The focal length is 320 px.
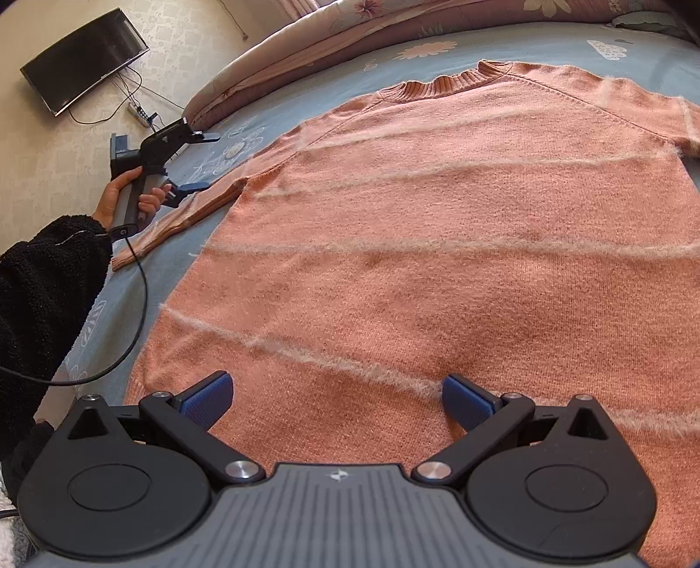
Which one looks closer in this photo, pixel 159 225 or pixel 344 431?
pixel 344 431

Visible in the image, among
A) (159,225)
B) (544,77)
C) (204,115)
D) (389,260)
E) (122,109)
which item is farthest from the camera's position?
(122,109)

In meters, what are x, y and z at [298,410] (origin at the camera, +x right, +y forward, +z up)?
(-0.023, 0.175, -0.062)

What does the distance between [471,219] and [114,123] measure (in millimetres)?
2026

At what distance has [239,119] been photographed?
2.861 feet

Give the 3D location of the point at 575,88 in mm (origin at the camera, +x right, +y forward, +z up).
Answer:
(256, 225, 231)

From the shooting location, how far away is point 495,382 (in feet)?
0.441

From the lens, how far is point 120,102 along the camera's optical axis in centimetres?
132.2

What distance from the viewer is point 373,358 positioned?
0.171m

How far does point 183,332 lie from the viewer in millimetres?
283

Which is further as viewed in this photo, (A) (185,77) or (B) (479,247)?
(A) (185,77)

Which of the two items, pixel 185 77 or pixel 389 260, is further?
pixel 185 77

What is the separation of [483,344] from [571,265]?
67mm

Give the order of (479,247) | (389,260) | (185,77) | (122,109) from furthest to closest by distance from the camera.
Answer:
(185,77), (122,109), (389,260), (479,247)

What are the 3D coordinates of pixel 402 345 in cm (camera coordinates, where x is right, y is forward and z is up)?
(3.3, 16.9, -2.4)

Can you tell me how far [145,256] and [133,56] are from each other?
1757 mm

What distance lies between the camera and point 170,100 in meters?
1.587

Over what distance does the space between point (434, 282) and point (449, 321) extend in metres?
0.029

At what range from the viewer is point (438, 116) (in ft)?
1.008

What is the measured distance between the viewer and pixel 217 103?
107.9 centimetres

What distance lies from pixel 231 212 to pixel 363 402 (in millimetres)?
297

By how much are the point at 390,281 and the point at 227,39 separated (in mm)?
2698

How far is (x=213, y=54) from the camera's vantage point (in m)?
1.735
